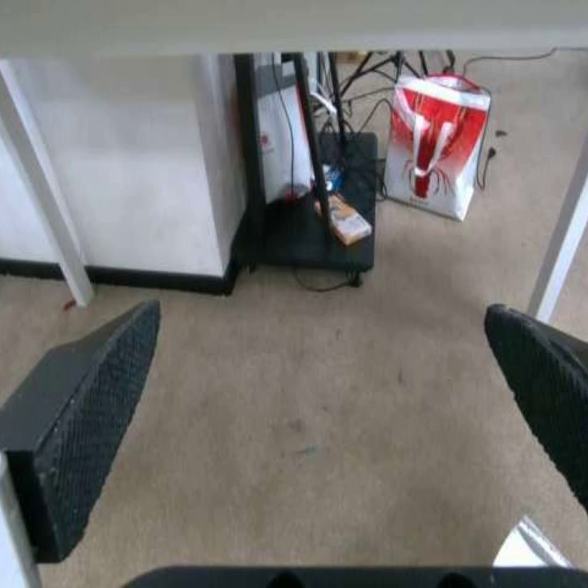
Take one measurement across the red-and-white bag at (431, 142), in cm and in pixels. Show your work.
Real size ≈ 27.2 cm
Opposite edges: (389, 134), (478, 151)
Size in pixels = √((478 − 389)² + (151 − 134)²) = 91 px
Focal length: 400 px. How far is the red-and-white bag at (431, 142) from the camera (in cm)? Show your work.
Depth = focal length × real size / size in pixels = 400 × 27.2 / 91 = 119.6 cm
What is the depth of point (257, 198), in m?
1.096
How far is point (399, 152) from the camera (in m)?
1.287
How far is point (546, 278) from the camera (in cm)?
82.8
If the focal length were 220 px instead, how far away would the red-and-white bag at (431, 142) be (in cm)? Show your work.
Depth = focal length × real size / size in pixels = 220 × 27.2 / 91 = 65.8 cm
